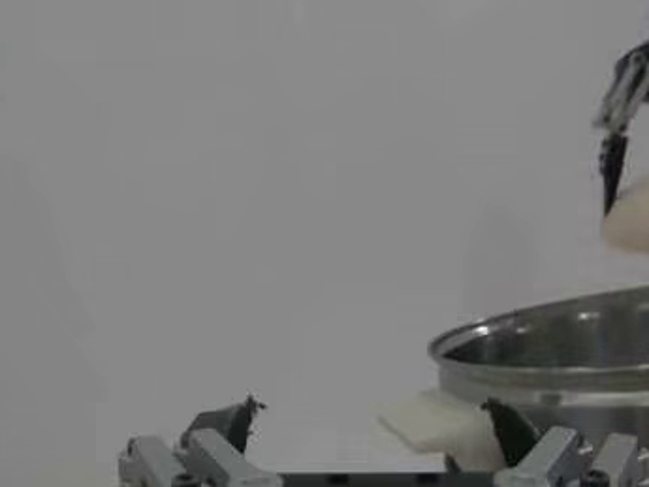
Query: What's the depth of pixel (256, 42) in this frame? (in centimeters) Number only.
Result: 67.2
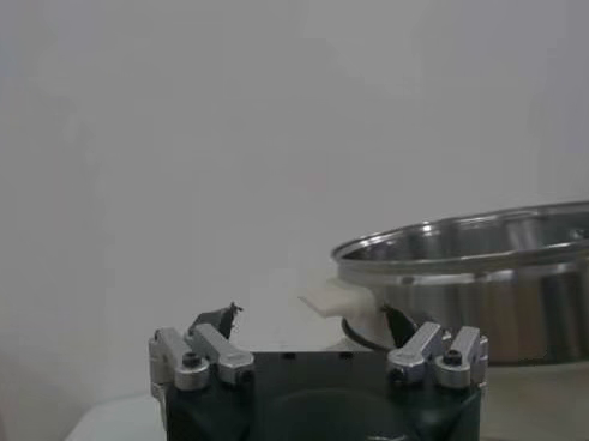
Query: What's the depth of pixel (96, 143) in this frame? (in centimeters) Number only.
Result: 61.7
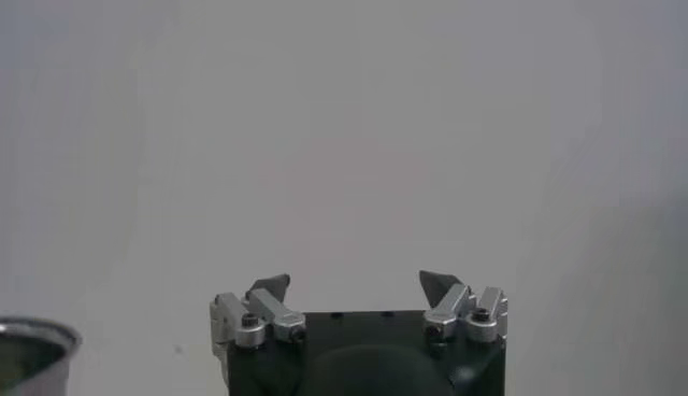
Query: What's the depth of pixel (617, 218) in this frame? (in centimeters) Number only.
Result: 50.1
